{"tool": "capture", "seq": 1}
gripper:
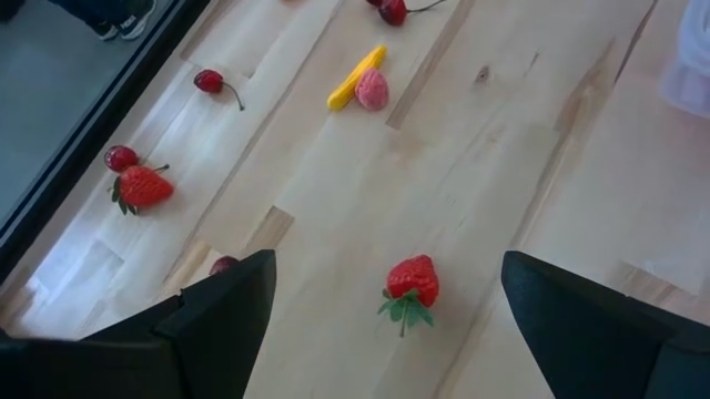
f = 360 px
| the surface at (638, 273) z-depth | 213 mm |
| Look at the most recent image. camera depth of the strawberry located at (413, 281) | 213 mm |
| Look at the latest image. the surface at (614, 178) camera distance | 231 mm |
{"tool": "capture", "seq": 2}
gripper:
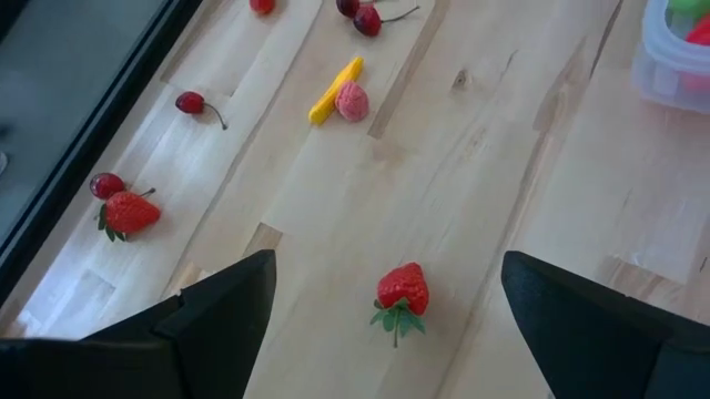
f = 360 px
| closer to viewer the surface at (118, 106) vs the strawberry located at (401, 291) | the strawberry located at (401, 291) |
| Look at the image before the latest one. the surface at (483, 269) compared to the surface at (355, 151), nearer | the surface at (483, 269) |
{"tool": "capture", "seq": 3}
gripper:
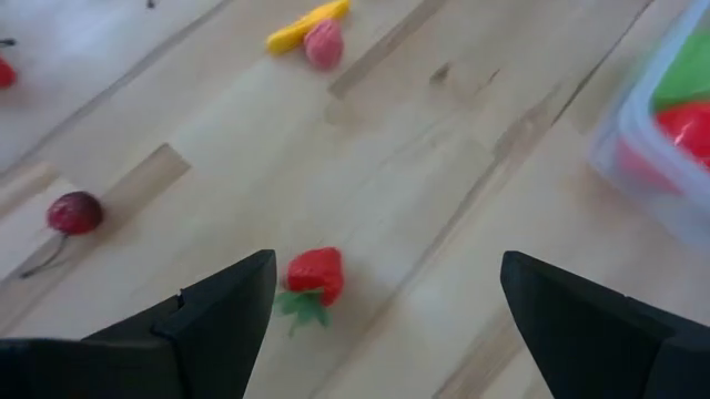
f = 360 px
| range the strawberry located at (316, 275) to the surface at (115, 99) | 164 mm |
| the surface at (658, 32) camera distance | 290 mm |
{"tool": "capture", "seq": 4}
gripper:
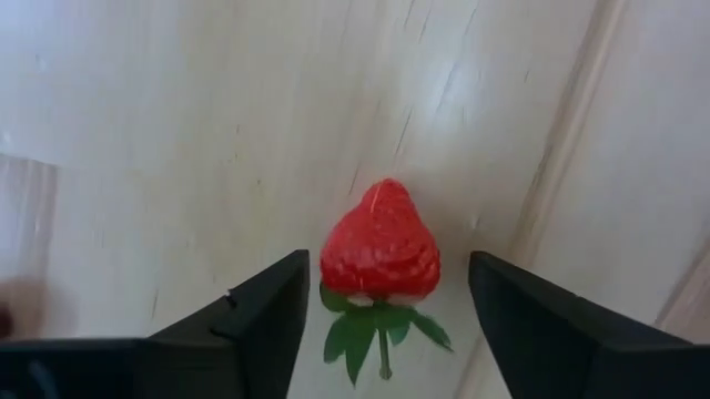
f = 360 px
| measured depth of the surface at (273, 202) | 111 mm |
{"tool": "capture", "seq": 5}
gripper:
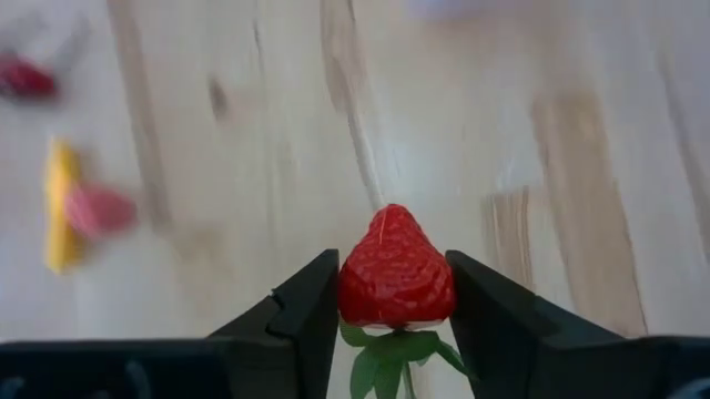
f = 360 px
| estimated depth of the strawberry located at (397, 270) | 90 mm |
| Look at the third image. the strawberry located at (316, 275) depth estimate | 186 mm |
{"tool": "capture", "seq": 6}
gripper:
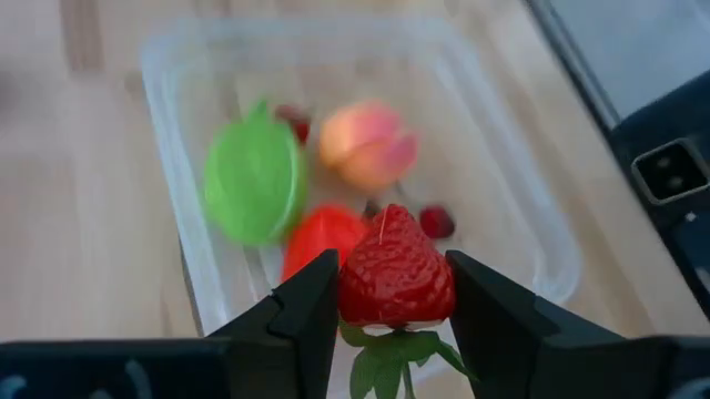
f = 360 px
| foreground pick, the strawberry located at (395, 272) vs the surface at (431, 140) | the strawberry located at (395, 272) |
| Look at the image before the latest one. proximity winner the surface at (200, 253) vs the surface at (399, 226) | the surface at (399, 226) |
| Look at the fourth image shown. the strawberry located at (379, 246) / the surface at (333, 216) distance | 28 mm |
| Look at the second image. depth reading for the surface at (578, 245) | 224 mm |
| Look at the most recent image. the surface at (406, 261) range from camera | 92 mm |
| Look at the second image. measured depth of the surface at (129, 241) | 300 mm |
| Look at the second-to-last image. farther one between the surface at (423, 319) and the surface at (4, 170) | the surface at (4, 170) |
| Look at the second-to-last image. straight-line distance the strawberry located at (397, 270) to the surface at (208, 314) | 143 mm |
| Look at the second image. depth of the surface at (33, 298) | 306 mm |
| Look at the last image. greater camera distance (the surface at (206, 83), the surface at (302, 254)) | the surface at (206, 83) |
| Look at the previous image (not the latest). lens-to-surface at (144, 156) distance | 193 mm |
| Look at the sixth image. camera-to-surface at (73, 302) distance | 160 mm |
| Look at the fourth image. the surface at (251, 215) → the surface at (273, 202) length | 8 mm |
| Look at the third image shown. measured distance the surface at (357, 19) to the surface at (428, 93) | 72 mm |
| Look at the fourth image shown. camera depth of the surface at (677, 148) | 107 mm |
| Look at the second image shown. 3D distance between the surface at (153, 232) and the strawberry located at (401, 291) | 215 mm |
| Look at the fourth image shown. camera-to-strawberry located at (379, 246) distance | 88 mm |
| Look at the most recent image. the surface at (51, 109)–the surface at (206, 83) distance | 81 mm |
